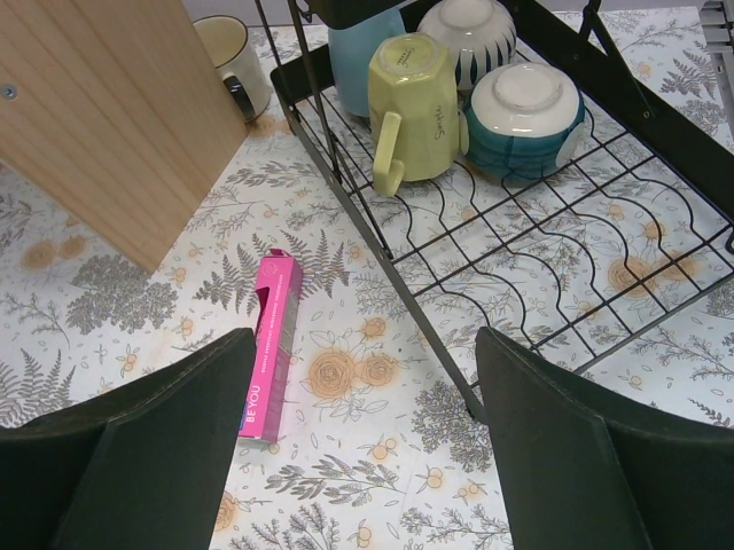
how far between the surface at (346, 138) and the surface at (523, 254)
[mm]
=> 231 millimeters.
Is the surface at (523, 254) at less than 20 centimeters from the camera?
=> Nope.
